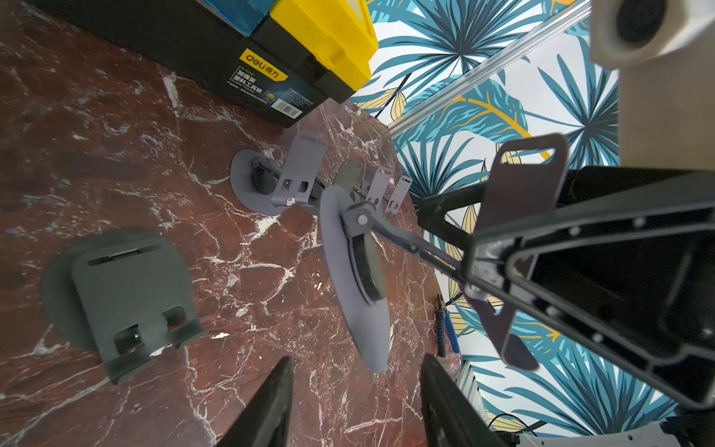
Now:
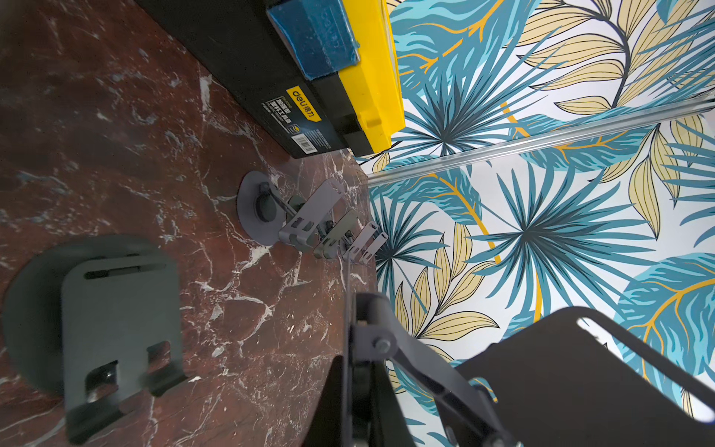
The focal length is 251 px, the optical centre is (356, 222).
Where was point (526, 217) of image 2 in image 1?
[586, 108]
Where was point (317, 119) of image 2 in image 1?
[284, 76]
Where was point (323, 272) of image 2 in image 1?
hidden
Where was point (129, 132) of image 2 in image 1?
[106, 144]
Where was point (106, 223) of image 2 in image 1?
[107, 222]
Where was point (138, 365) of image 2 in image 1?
[158, 327]
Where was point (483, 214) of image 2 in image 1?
[529, 123]
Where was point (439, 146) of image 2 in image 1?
[458, 62]
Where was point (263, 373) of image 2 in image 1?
[295, 326]
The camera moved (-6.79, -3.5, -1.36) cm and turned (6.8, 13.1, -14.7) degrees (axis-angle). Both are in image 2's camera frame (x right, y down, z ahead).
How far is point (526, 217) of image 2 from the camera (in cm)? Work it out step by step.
Match in image 1: (586, 108)
Lens distortion: small
Corrected for the turn = (586, 108) rotated by (-6.8, -13.1, 14.7) degrees = (506, 200)
Shift in x = 506 - 526 = -20 px
Pixels from centre = 506 - 356 = 150 px
Depth = (focal length * move right - pixels from centre * move ahead) / shift = (251 * (-6.79) - 150 * (-1.36)) / (-20) = (-1704.29 - (-204)) / (-20) = -1500.29 / (-20) = 75.0 cm
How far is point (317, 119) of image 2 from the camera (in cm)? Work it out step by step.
Match in image 1: (284, 76)
Lens distortion: small, but non-square pixels can throw off triangulation
Estimated depth: about 31.6 cm
